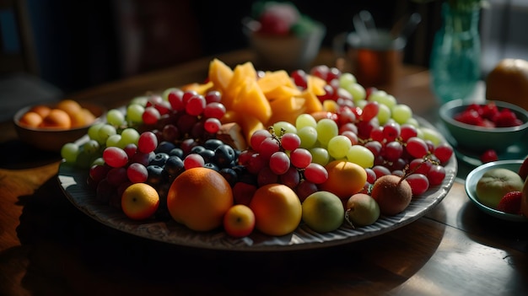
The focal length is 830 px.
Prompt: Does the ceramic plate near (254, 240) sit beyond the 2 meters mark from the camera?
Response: No

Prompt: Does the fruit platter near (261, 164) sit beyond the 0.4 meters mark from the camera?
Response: Yes

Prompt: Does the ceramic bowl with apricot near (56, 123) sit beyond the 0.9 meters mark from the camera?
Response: Yes

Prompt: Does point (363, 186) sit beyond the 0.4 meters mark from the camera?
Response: Yes

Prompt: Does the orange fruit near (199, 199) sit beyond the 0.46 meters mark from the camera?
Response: Yes

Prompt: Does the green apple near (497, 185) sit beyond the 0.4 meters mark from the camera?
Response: Yes

